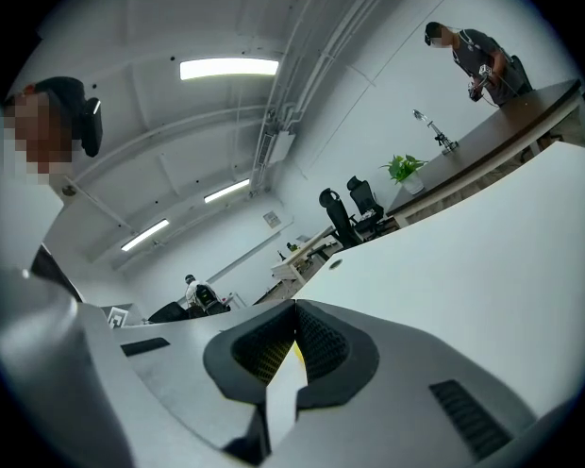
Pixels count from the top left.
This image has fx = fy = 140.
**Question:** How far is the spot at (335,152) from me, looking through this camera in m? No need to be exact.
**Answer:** approx. 2.7 metres

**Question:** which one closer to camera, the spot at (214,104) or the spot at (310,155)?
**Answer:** the spot at (214,104)

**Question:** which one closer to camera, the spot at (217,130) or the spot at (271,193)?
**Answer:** the spot at (217,130)

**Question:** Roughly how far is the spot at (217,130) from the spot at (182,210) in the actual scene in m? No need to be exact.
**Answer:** approx. 2.4 metres

